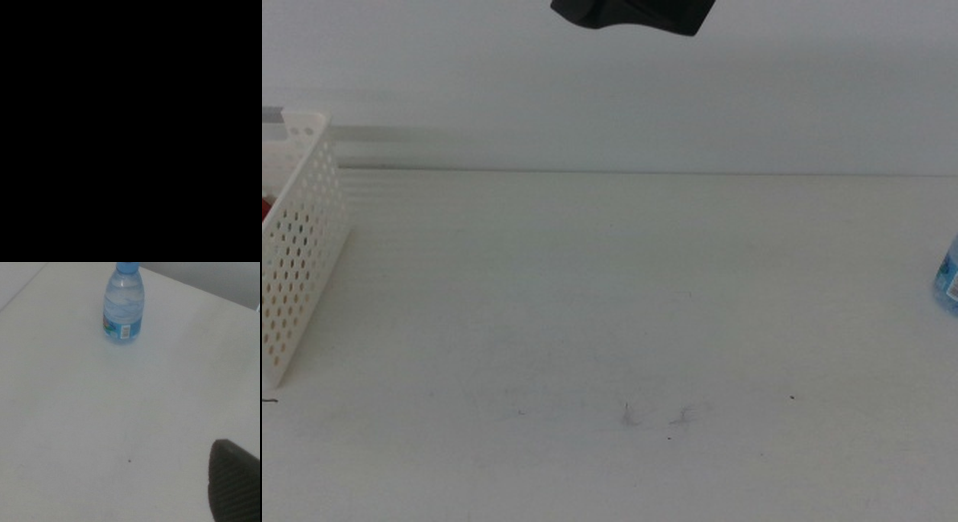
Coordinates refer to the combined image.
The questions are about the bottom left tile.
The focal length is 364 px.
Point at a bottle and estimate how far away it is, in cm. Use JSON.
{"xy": [123, 300], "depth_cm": 53.5}
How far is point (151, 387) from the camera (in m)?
0.579
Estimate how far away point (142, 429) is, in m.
0.544
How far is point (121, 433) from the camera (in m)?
0.544
